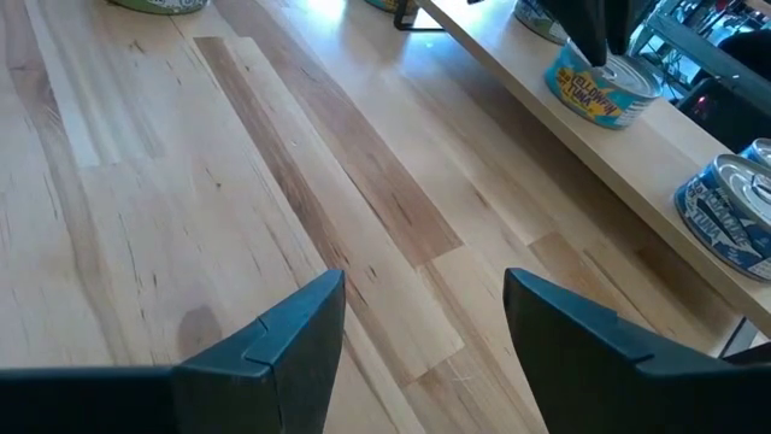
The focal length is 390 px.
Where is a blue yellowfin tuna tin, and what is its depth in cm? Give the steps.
Pixel: (606, 92)
Opposite edges: (559, 54), (641, 111)
Apparent size = sqrt((641 - 559)^2 + (111 - 54)^2) = 100 px
Physical size ≈ 7.8 cm
Depth = focal length * physical size / apparent size = 390 * 7.8 / 100 = 30.4 cm
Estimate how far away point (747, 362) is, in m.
0.239
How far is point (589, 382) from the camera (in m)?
0.068
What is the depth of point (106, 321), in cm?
15.2
